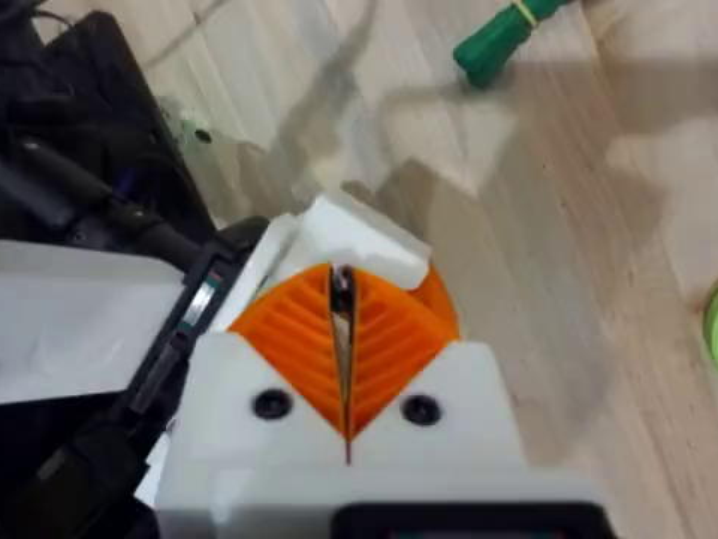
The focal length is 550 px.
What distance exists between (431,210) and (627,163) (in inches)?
4.79

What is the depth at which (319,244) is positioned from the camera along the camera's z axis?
0.685 feet

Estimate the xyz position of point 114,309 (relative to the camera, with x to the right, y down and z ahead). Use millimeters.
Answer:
(-89, 14, 195)

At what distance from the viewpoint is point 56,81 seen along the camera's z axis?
41.2 cm

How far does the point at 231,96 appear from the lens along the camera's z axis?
15.39 inches

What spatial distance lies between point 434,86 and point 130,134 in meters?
0.209

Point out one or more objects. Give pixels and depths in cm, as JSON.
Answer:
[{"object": "vegetable", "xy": [507, 38], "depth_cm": 31.8}]

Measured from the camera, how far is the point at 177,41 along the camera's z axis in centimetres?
39.0

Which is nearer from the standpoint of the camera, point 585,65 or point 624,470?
point 585,65

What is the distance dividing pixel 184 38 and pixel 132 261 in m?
0.248

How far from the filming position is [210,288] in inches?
8.39

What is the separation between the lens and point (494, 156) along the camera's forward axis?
35.6 centimetres

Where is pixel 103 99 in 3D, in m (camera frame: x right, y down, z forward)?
(-0.194, -0.129, 0.405)

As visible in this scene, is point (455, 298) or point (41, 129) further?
point (455, 298)

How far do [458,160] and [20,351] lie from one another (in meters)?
0.276

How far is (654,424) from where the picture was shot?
37.9cm

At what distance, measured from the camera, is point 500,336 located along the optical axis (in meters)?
0.390
